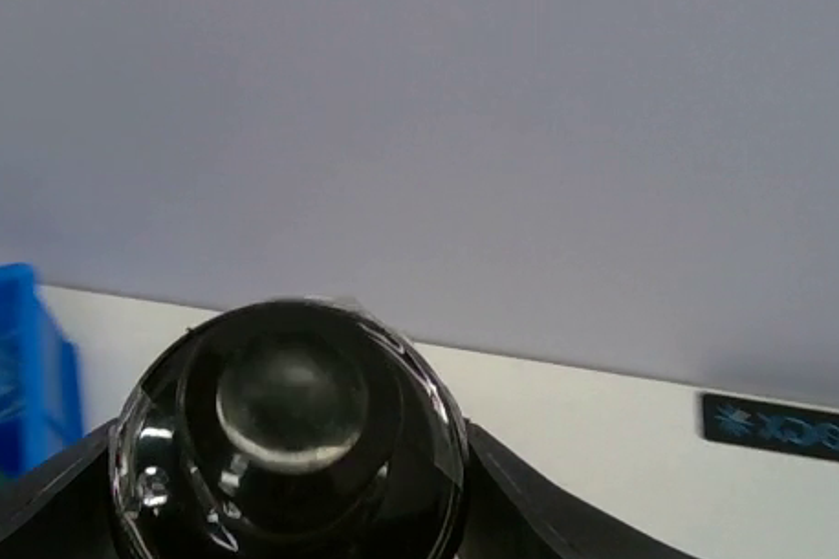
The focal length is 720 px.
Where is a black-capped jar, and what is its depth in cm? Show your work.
Pixel: (286, 515)
Edges: (110, 483), (464, 483)
Apparent size = 464 - 110 = 354 px
True size ≈ 5.7 cm
Distance = focal length × true size / apparent size = 720 × 5.7 / 354 = 11.6 cm
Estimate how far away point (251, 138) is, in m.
0.372
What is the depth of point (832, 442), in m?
0.425
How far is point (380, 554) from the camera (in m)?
0.111
